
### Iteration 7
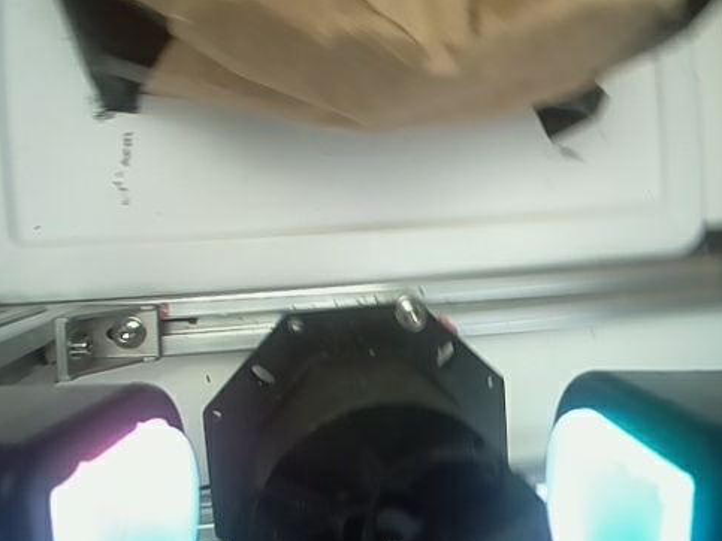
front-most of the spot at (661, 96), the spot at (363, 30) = the spot at (363, 30)
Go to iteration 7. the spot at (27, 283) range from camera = 263 millimeters

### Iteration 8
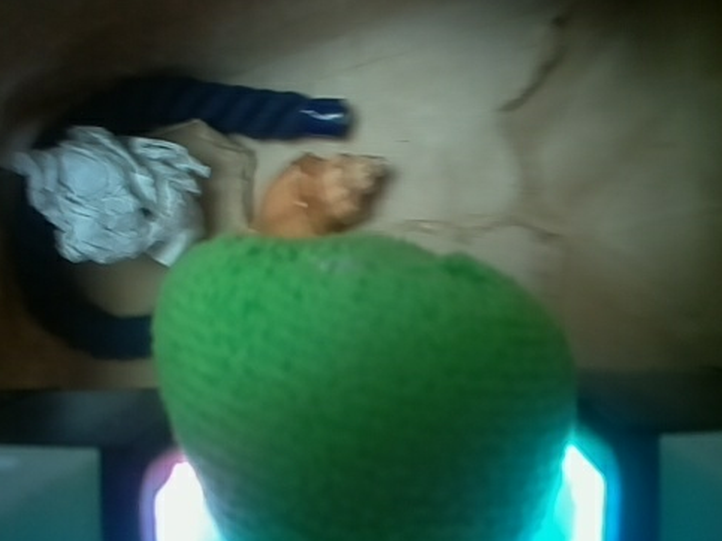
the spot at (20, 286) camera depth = 206 millimeters
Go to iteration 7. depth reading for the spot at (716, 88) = 295 millimeters
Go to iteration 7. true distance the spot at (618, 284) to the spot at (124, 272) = 284 millimeters
